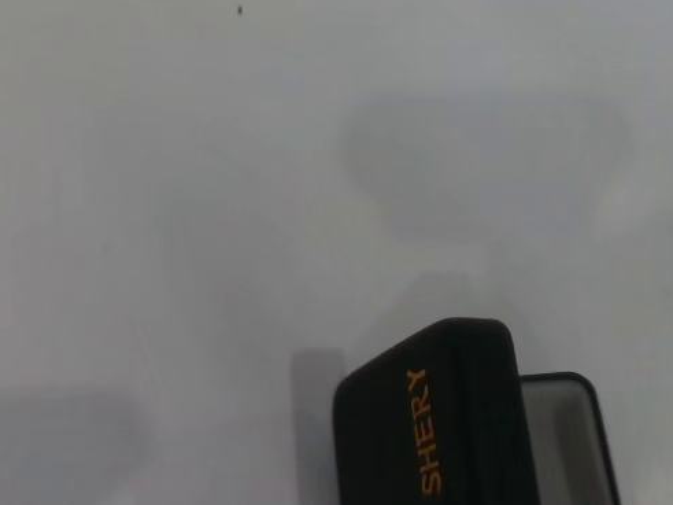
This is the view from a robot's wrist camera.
Depth of the spot at (558, 331) from the viewer? No need to be exact.
Measured from the camera, the spot at (558, 331) is 0.30m away.

What's the depth of the spot at (44, 24) in this frame? No need to be exact.
The distance between the lens and the spot at (44, 24) is 0.31m.

What's the camera's distance to the spot at (418, 287)? No need to be exact.
The spot at (418, 287) lies at roughly 0.30m from the camera.

Tell me the distance from the viewpoint to the spot at (601, 151). No need to be exact.
The distance from the camera to the spot at (601, 151) is 0.32m.

I'd like the distance from the camera to the spot at (230, 454). No need to be exact.
The range from the camera to the spot at (230, 454) is 0.28m.

From this vantage point, how far off is the spot at (374, 190)? No need to be exact.
In camera coordinates, the spot at (374, 190) has a depth of 0.31m.

distance from camera to the spot at (200, 361)? No need to be exact.
Relative to the camera, the spot at (200, 361) sits at a depth of 0.29m.

